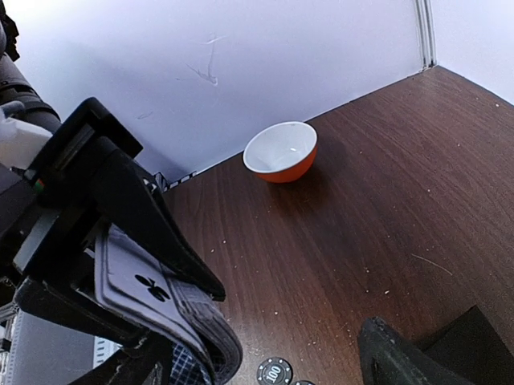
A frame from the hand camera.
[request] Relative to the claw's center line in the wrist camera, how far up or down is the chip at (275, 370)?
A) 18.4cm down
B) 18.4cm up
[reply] A) 18.4cm down
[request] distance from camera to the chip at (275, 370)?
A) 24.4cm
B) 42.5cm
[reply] A) 24.4cm
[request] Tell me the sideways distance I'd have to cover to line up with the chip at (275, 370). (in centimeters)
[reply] 1.4cm to the right
